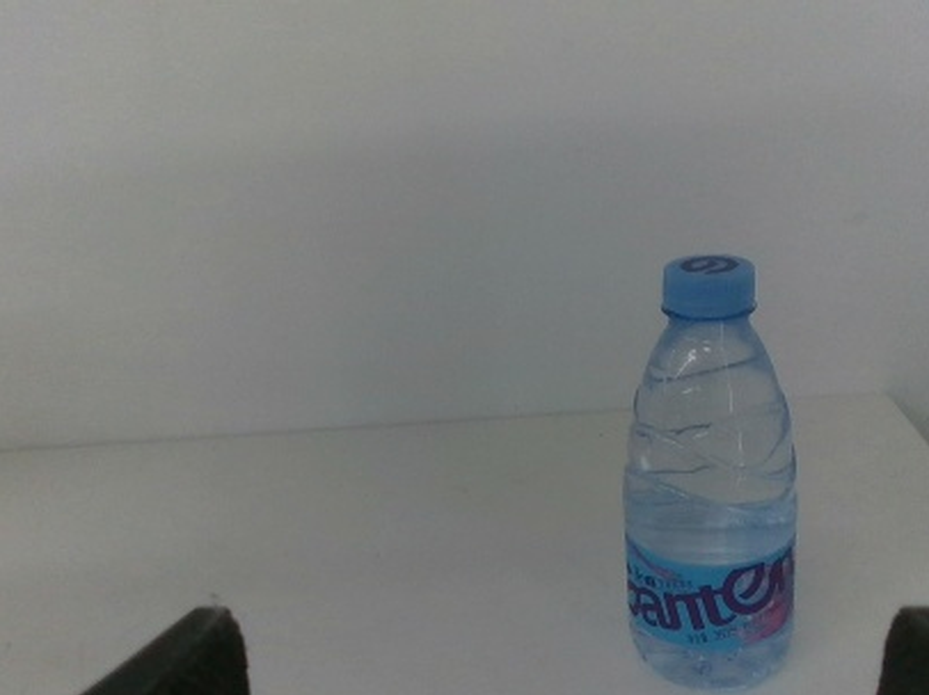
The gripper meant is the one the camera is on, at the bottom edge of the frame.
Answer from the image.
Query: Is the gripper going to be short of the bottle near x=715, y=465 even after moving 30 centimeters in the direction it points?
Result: Nope.
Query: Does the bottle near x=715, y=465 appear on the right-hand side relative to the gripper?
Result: Yep.
